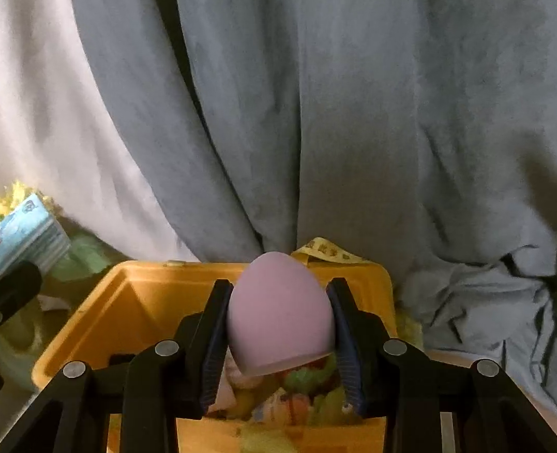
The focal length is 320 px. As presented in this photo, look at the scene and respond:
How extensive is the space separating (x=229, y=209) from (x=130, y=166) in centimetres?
18.0

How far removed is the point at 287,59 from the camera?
252 millimetres

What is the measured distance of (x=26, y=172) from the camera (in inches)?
12.54

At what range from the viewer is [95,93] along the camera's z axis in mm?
336

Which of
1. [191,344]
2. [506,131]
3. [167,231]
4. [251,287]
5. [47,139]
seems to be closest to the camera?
[191,344]

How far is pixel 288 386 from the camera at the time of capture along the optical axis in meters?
0.284

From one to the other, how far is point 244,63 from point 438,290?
1.125ft

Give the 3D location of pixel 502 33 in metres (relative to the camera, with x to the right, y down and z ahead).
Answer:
(0.174, -0.144, 0.166)

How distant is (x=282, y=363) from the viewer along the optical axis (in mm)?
93

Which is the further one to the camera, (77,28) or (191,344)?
(77,28)

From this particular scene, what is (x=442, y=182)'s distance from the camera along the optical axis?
314 millimetres

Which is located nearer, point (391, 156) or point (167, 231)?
point (391, 156)

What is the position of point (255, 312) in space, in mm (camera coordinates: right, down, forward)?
(-7, 28, 99)

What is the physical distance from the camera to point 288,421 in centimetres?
25.3

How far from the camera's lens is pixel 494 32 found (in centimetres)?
17.1

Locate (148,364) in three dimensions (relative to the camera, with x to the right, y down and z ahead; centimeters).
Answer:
(-3.2, 3.4, 6.9)

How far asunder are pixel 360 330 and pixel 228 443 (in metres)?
0.136

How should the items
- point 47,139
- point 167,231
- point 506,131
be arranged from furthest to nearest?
point 167,231 → point 47,139 → point 506,131

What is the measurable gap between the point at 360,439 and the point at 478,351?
0.873 feet

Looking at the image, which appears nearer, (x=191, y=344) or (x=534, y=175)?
(x=191, y=344)

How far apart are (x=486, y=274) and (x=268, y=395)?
11.54 inches

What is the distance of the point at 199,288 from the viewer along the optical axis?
0.331 m

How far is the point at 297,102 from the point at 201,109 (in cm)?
8.7
